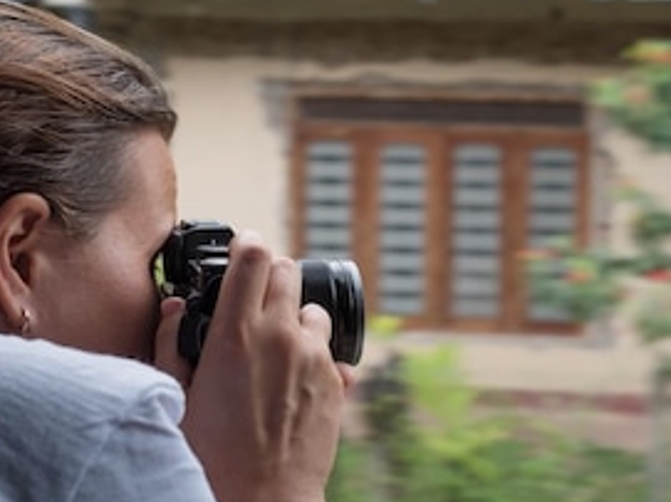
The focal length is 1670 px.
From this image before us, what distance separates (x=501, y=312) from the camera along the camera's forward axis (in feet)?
13.7

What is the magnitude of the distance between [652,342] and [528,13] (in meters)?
1.74

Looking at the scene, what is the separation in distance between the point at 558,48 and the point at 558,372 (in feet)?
4.58

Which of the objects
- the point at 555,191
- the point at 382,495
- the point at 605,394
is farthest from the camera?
the point at 555,191

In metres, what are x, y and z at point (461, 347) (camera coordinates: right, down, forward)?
(0.27, 0.21, 3.56)

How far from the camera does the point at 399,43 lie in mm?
4777

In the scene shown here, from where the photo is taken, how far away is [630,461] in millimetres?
2893

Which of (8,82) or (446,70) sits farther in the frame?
(446,70)

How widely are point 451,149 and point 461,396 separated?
72.6 inches

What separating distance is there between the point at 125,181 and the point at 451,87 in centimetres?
384

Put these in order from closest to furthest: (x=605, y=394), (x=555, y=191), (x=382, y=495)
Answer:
(x=382, y=495)
(x=605, y=394)
(x=555, y=191)

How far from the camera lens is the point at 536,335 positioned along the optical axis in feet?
12.1

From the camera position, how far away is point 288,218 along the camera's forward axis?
4.74 meters

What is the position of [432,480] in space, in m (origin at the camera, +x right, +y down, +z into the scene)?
(0.16, 0.38, 2.74)

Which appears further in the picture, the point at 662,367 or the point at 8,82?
the point at 662,367

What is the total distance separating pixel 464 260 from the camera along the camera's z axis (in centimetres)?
461

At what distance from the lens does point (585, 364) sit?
332 centimetres

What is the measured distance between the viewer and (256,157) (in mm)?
4669

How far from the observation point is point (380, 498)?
2.62 m

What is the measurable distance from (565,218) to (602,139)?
640mm

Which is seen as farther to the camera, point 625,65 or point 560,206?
point 560,206

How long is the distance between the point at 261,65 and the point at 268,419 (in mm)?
3943

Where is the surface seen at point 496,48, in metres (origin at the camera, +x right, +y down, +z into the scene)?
(0.46, -0.58, 4.70)
